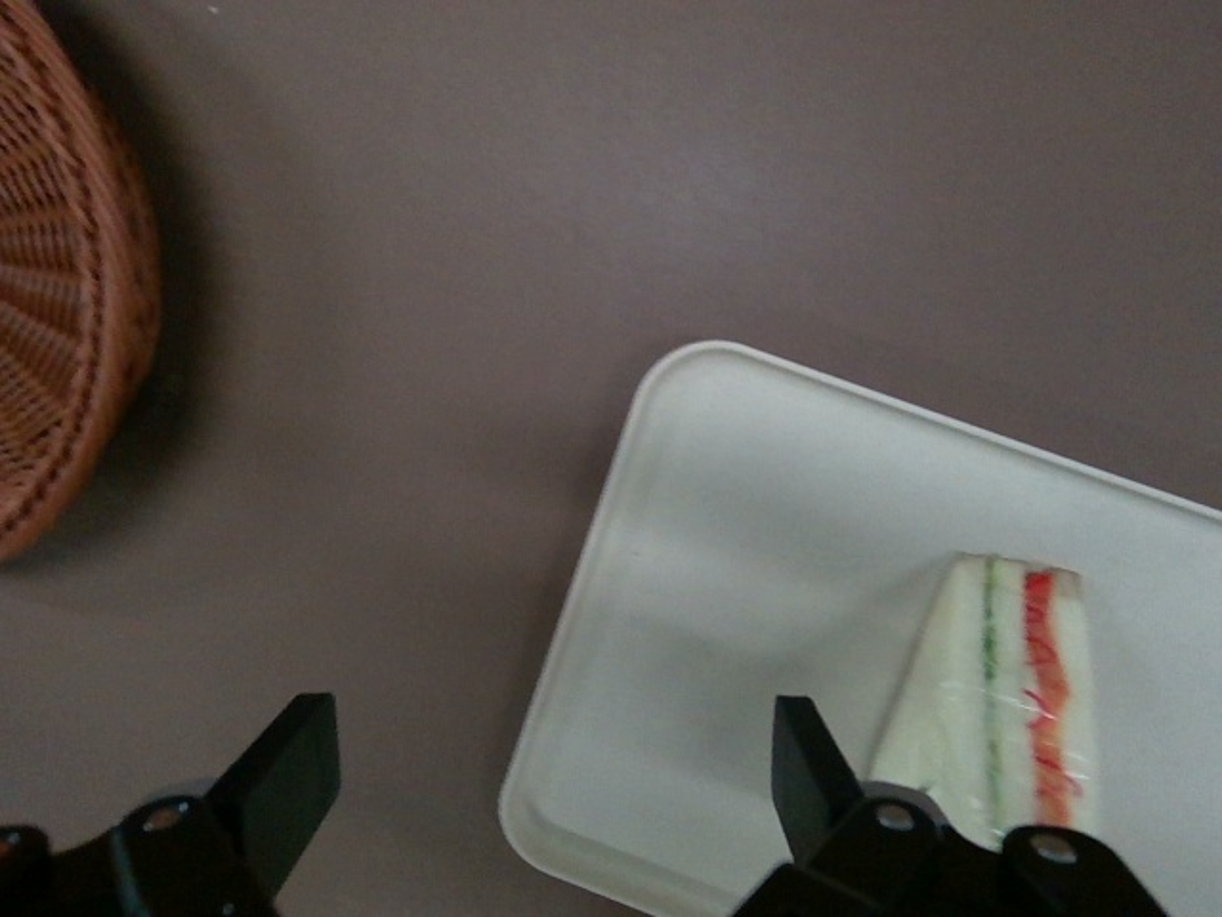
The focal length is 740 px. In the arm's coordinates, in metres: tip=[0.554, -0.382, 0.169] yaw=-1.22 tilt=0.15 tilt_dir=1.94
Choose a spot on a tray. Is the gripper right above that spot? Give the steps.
Tray: at (787, 511)
Where the gripper would land: (643, 525)
Offset right in the image: about 0.061 m
Offset up in the image: about 0.007 m
Image right, in the arm's axes = (cos(yaw), sin(yaw)) = (cos(-1.22), sin(-1.22)) = (0.344, -0.939)
Image up, in the arm's axes = (-sin(yaw), cos(yaw)) = (0.939, 0.344)
Move = offset right * image right + offset up * image up = 0.061 * (0.344, -0.939) + 0.007 * (0.939, 0.344) = (0.028, -0.055) m
New position = tip + move = (0.554, -0.382) + (0.028, -0.055) = (0.582, -0.437) m
Distance to move = sqrt(0.028^2 + (-0.055)^2) = 0.062 m
Lined up (within 0.02 m)? 0.062 >= 0.02, so no
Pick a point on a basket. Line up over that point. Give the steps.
Basket: at (90, 323)
Where the gripper would land: (643, 525)
Offset right in the image: about -0.204 m
Offset up in the image: about 0.088 m
Image right, in the arm's axes = (cos(yaw), sin(yaw)) = (cos(-1.22), sin(-1.22)) = (0.344, -0.939)
Image up, in the arm's axes = (-sin(yaw), cos(yaw)) = (0.939, 0.344)
Move = offset right * image right + offset up * image up = -0.204 * (0.344, -0.939) + 0.088 * (0.939, 0.344) = (0.012, 0.222) m
New position = tip + move = (0.554, -0.382) + (0.012, 0.222) = (0.566, -0.160) m
Distance to move = sqrt(0.012^2 + 0.222^2) = 0.222 m
Already lined up (within 0.02 m)? 0.222 >= 0.02, so no
